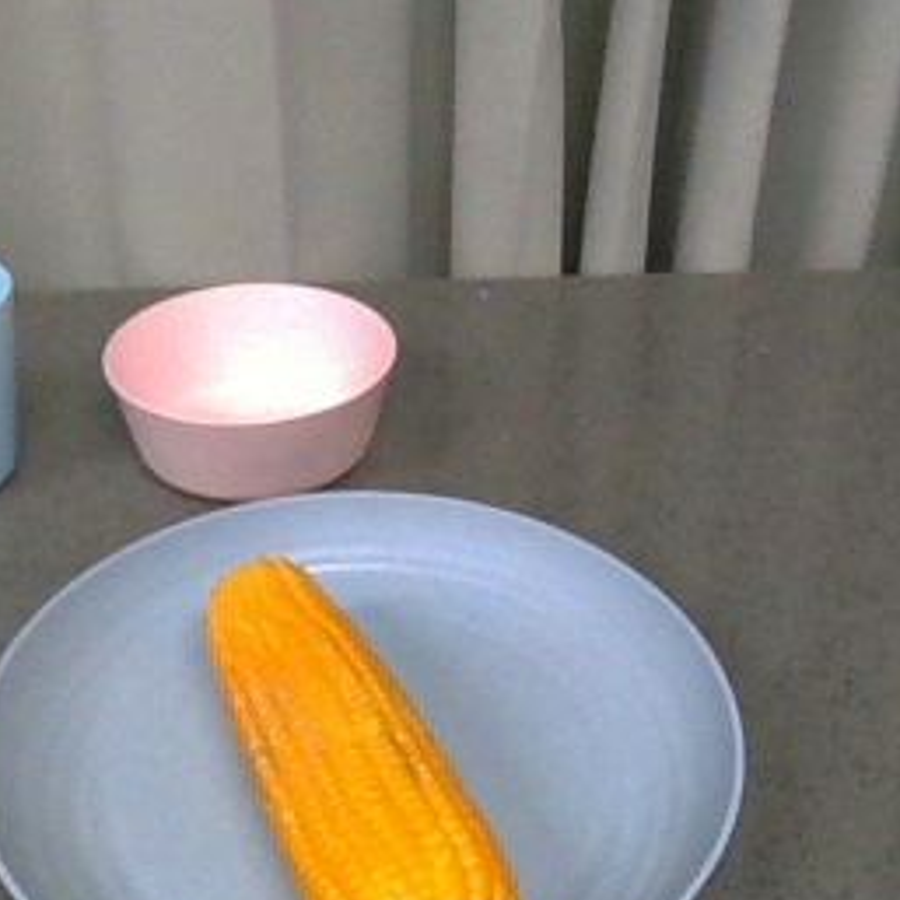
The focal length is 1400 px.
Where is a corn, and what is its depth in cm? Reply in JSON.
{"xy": [400, 866], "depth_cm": 34.5}
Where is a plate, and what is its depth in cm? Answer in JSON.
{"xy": [579, 705], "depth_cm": 44.5}
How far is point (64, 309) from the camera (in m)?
0.718
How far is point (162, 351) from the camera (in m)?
0.601
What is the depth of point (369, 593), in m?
0.494
